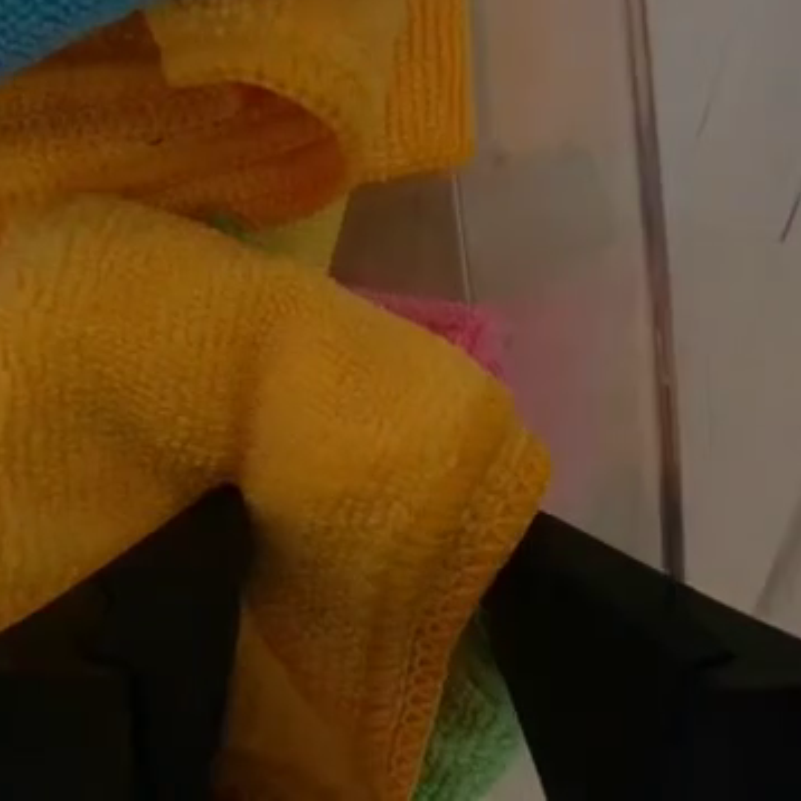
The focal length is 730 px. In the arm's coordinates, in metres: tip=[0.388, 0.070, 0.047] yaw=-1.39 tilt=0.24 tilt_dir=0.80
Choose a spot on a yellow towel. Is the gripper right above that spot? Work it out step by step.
Yellow towel: at (356, 558)
Going straight down, the gripper lands at: (372, 531)
Gap right in the picture ≈ -0.001 m
Gap up in the picture ≈ 0.005 m (measured in the arm's xy plane; from this camera angle, the point appears below the landing spot)
Picture right, in the arm's axes = (cos(yaw), sin(yaw)) = (cos(-1.39), sin(-1.39)) = (0.180, -0.984)
Picture up, in the arm's axes = (-sin(yaw), cos(yaw)) = (0.984, 0.180)
Move = gap right · picture right + gap up · picture up = -0.001 · (0.180, -0.984) + 0.005 · (0.984, 0.180) = (0.005, 0.002) m
Goal = tip + move = (0.388, 0.070) + (0.005, 0.002) = (0.393, 0.072) m
Length of the move = √(0.005² + 0.002²) = 0.005 m
Lined up (within 0.02 m)? 0.005 < 0.02, so yes
